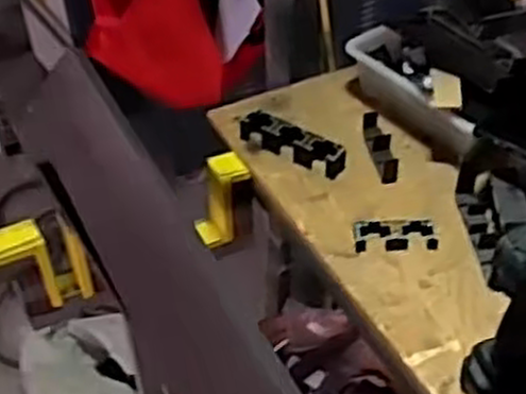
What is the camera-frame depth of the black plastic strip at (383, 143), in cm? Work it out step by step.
Edges: (369, 111), (393, 183)
True span parallel to the image plane ≈ 9.1 cm
Apparent span = sqrt((393 - 369)^2 + (183 - 111)^2) = 76 px
Focal length ≈ 840 px
Distance from the camera = focal length * true span / apparent span = 840 * 9.1 / 76 = 100.6 cm
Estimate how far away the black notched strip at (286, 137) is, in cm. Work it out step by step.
Edges: (237, 119), (345, 166)
True span parallel to the image plane ≈ 14.2 cm
Apparent span = sqrt((345 - 237)^2 + (166 - 119)^2) = 118 px
Distance from the camera = focal length * true span / apparent span = 840 * 14.2 / 118 = 101.1 cm
